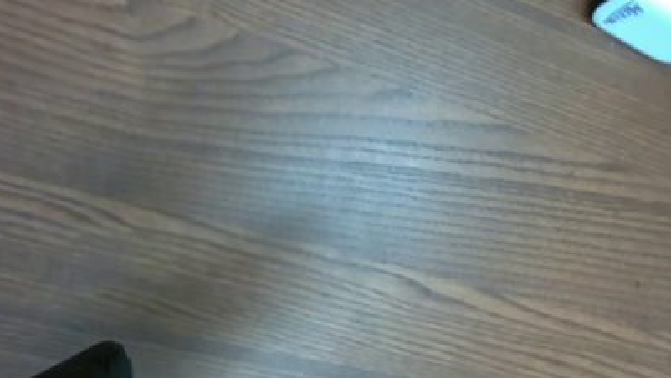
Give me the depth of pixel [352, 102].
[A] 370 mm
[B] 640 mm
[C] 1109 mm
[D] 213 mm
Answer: A
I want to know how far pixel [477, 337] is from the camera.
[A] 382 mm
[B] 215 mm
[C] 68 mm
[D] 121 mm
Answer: A
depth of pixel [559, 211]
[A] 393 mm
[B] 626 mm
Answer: A
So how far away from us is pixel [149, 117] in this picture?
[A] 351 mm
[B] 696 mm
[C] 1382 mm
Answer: A
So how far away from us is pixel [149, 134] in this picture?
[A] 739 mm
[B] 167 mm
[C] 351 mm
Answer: C
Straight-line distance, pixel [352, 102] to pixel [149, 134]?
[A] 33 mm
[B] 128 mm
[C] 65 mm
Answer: B
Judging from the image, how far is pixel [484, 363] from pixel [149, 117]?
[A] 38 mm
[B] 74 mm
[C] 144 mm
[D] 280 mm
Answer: D
